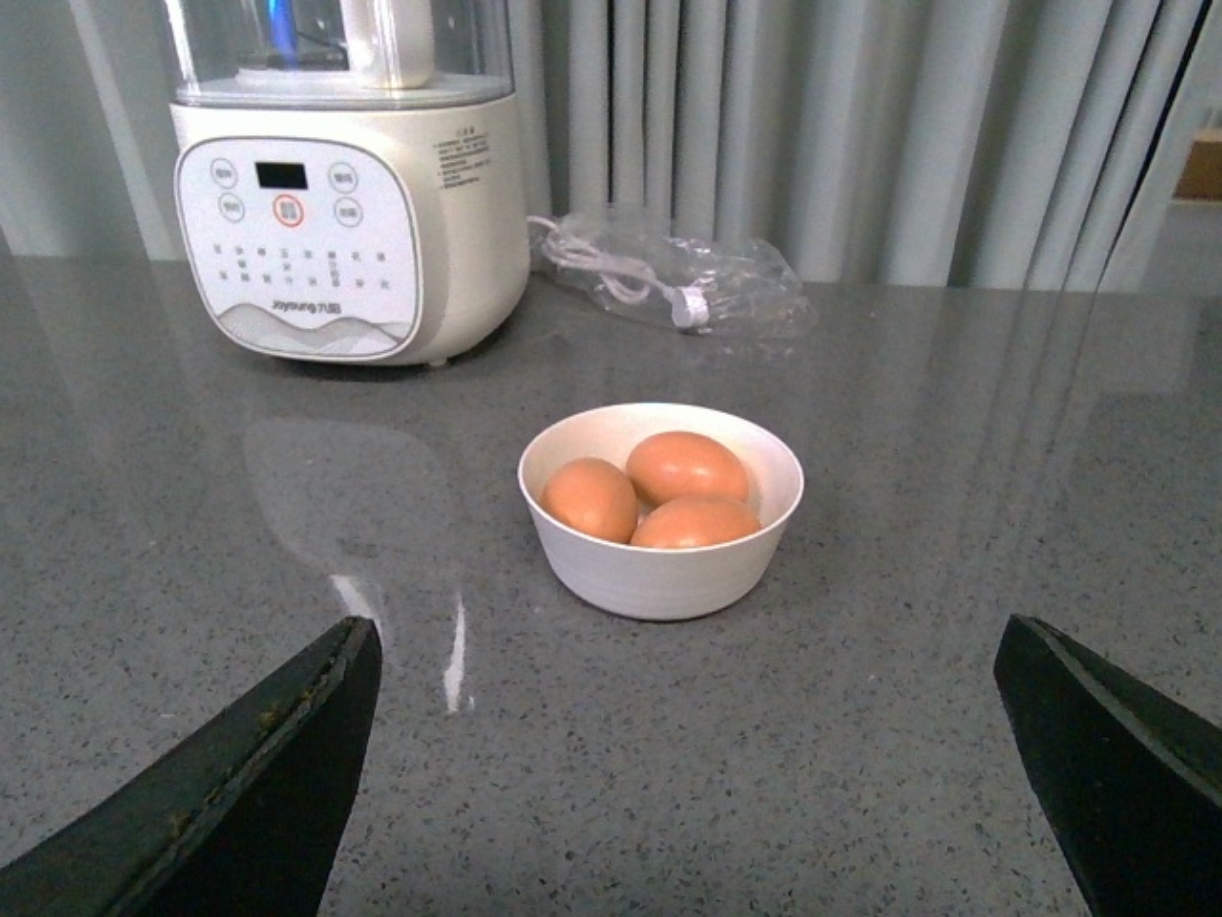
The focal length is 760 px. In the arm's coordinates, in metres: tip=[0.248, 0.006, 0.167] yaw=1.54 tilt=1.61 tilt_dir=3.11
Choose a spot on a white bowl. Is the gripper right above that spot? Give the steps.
White bowl: at (659, 575)
Going straight down, the gripper lands: below the image
Error right in the image ≈ 0.006 m
Error up in the image ≈ 0.153 m
Image right, in the arm's axes = (cos(yaw), sin(yaw)) = (cos(1.54), sin(1.54)) = (0.031, 1.000)
Image up, in the arm's axes = (-sin(yaw), cos(yaw)) = (-1.000, 0.031)
Move = error right × image right + error up × image up = 0.006 × (0.031, 1.000) + 0.153 × (-1.000, 0.031) = (-0.153, 0.011) m
Goal = tip + move = (0.248, 0.006) + (-0.153, 0.011) = (0.095, 0.017) m
Distance to move = √((-0.153)² + 0.011²) = 0.153 m
Lined up (within 0.02 m)? 0.153 ≥ 0.02, so no
